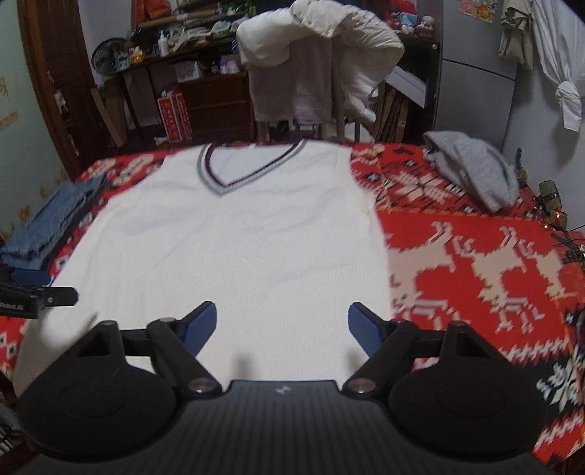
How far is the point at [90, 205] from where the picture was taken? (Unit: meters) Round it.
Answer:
0.42 m.
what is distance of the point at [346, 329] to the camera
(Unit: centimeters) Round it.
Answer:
About 22 cm.
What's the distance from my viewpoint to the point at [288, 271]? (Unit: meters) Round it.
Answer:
It's about 0.27 m away.
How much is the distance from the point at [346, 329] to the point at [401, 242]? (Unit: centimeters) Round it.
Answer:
It's about 13 cm.
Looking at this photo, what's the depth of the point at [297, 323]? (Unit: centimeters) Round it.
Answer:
Roughly 23 cm.
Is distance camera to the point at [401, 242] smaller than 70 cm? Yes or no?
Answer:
Yes.
